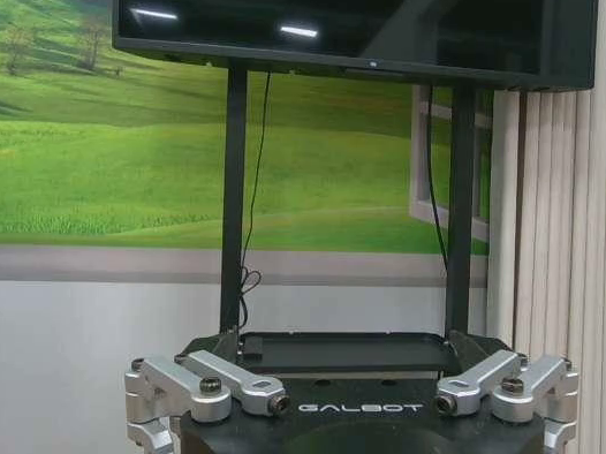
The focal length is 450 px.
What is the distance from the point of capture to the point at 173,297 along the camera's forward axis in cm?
108.4

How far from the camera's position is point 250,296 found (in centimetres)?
109.5

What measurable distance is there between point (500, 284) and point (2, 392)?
1177mm

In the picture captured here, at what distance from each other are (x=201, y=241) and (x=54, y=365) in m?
0.45

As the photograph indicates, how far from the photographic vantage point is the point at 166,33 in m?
0.83

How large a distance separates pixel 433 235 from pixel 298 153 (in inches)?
15.47

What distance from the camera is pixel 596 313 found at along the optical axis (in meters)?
1.00

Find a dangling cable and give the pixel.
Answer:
[252,221]

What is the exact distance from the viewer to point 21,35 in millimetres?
1061

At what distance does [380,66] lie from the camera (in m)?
0.87

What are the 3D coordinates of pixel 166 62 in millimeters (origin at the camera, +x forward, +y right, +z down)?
(1075, -319, -384)

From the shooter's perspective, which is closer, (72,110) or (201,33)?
(201,33)

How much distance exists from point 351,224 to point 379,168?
0.503 feet

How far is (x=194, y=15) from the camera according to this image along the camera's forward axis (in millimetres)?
832

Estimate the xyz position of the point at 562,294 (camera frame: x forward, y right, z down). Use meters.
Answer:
(0.998, 0.596, 0.155)

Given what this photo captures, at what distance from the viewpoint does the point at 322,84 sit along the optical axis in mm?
1097

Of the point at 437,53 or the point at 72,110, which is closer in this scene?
the point at 437,53
